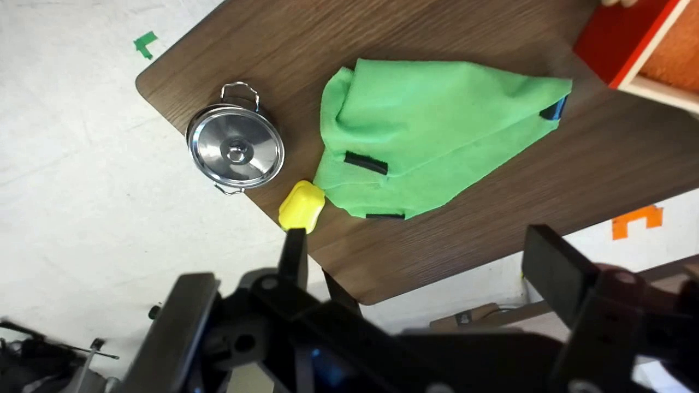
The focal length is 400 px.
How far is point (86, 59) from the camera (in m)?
1.101
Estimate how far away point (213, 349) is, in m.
0.107
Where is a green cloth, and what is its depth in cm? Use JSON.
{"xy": [440, 118], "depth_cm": 38.8}
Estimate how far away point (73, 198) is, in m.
1.431
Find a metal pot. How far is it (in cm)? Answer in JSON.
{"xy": [234, 141], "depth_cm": 41.0}
